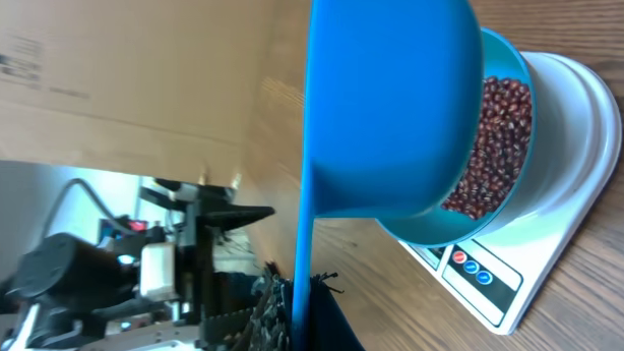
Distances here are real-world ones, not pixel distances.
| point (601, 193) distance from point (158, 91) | 925 millimetres |
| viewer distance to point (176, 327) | 298 millimetres |
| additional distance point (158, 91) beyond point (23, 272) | 593 millimetres |
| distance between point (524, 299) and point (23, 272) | 420 millimetres |
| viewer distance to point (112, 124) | 861 millimetres |
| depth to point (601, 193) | 236 millimetres |
